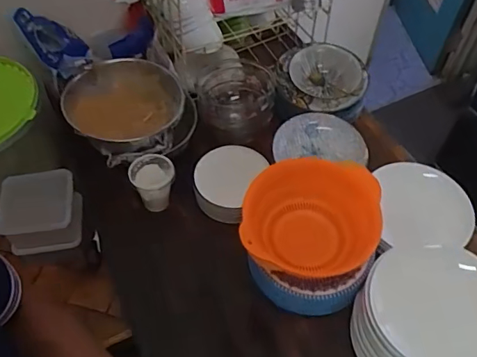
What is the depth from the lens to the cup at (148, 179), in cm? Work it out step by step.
Opposite edges: (151, 153), (151, 212)
Real size parallel to the image plane ~ 12.0 cm
Size in pixels = 212 - 153 = 59 px
Focal length ~ 470 px
Distance from the camera = focal length * real size / size in pixels = 470 * 12.0 / 59 = 95.6 cm
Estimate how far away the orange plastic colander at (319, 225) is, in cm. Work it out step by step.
Opposite edges: (239, 227), (382, 226)
Real size parallel to the image plane ~ 25.7 cm
Size in pixels = sqrt((382 - 239)**2 + (227 - 226)**2) = 143 px
Distance from the camera = focal length * real size / size in pixels = 470 * 25.7 / 143 = 84.5 cm
